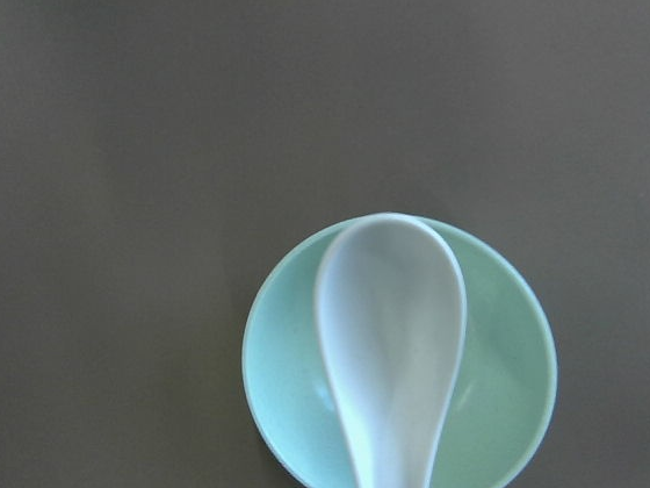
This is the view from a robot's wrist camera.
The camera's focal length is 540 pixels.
Is the gap between the camera and the surface at (414,4) smaller than 20cm?
A) No
B) Yes
=> A
Can you tell how far the surface at (82,478) is from the camera?
A) 32.1cm
B) 19.8cm
C) 12.2cm
D) 7.5cm
=> A
Depth reading at the surface at (594,205)?
A) 43.5cm
B) 25.4cm
=> B
From the camera, how far is the surface at (318,12)?
A) 52.3cm
B) 28.0cm
C) 97.5cm
=> B
How far away from the viewer does the surface at (377,404) sit?
A) 17.1cm
B) 9.5cm
=> A
